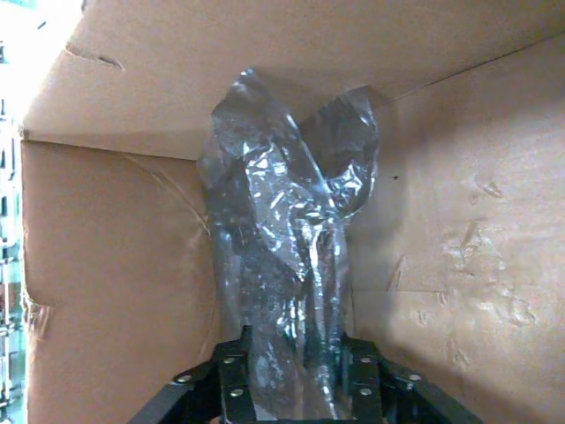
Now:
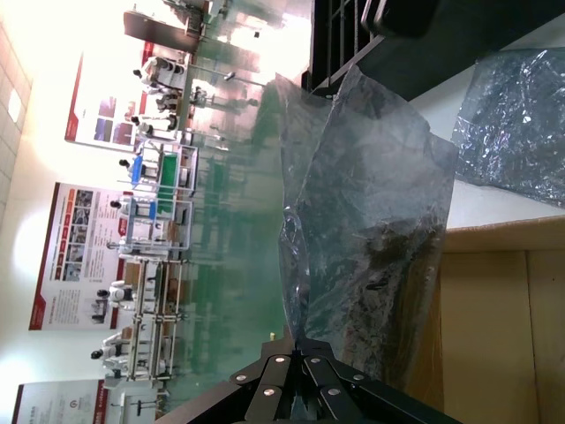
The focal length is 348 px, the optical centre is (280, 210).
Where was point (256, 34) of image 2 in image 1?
out of view
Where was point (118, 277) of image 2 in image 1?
out of view
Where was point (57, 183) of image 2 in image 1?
out of view
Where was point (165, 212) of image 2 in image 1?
out of view
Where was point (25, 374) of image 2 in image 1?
out of view
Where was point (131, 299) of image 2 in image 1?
out of view
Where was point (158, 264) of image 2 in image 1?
out of view
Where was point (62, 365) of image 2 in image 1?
out of view
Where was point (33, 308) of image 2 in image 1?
out of view
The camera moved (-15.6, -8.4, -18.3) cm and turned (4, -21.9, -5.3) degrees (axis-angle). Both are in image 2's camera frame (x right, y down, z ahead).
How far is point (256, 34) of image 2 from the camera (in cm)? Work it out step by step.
Match in image 1: out of view, so can't triangulate
Depth by eye ≈ 414.6 cm
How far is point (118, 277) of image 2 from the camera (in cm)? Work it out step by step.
Match in image 1: out of view, so can't triangulate
Depth by eye ≈ 657.2 cm
